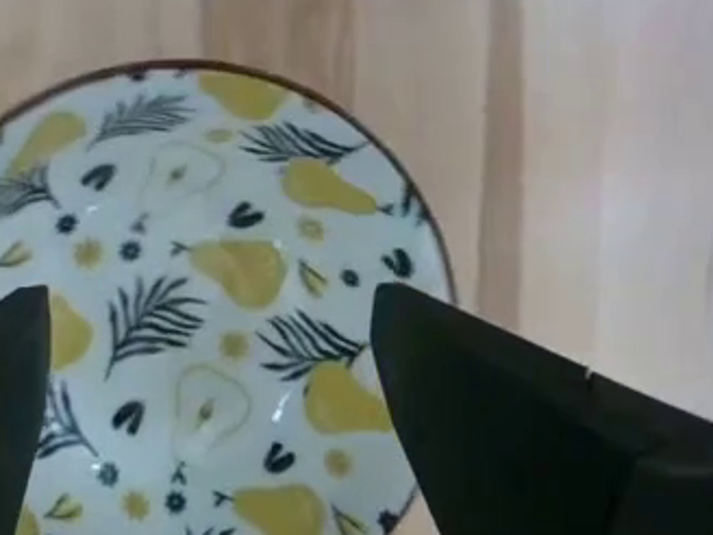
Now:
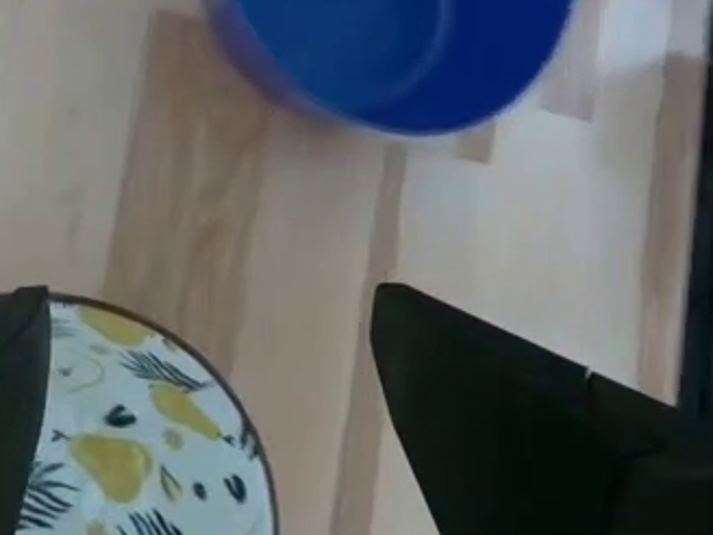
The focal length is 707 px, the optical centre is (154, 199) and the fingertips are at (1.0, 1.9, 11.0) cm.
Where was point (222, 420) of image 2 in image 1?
[377, 188]
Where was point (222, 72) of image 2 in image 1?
out of view
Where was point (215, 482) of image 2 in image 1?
[370, 264]
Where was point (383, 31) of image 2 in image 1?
out of view
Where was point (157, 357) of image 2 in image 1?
[295, 126]
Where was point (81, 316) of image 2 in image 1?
[201, 85]
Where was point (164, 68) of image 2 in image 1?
out of view
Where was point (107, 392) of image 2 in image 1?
[229, 188]
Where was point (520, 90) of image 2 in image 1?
out of view
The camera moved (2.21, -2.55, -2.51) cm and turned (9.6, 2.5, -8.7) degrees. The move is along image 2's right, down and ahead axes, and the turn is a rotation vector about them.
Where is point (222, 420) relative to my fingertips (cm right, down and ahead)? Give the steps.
Same point in image 1: (377, 188)
Lens distortion: small
With the camera's turn undone = (377, 188) rotated by (-9.6, -2.5, 8.7) degrees = (337, 338)
Parallax in x = 337 - 222 = 115 px
Pixels from centre = 337 - 154 = 183 px
Depth = (focal length * move right - pixels from centre * move ahead) / parallax = (707 * 2.21 - 183 * (-2.51)) / 115 = (1562.47 - (-459.33)) / 115 = 2021.8 / 115 = 17.6 cm
Right of the camera = (x - centre x) * depth / focal length = (222 - 154) * 17.6 / 707 = 1.7 cm
Down from the camera = (y - centre y) * depth / focal length = (420 - 199) * 17.6 / 707 = 5.5 cm
From the fingertips = (right, down, depth) - fingertips = (1.7, 5.5, 17.6) - (1.0, 1.9, 11.0) = (0.7, 3.6, 6.6) cm
Between the fingers? no
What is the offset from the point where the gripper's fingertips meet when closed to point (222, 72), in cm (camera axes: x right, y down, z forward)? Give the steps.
Same point in image 1: out of view, so can't triangulate
Depth: about 24.0 cm
Right of the camera = (x - centre x) * depth / focal length = (222 - 154) * 24.0 / 707 = 2.3 cm
Down from the camera = (y - centre y) * depth / focal length = (72 - 199) * 24.0 / 707 = -4.3 cm
From the fingertips = (right, down, depth) - fingertips = (2.3, -4.3, 24.0) - (1.0, 1.9, 11.0) = (1.3, -6.2, 13.0) cm
Between the fingers? no
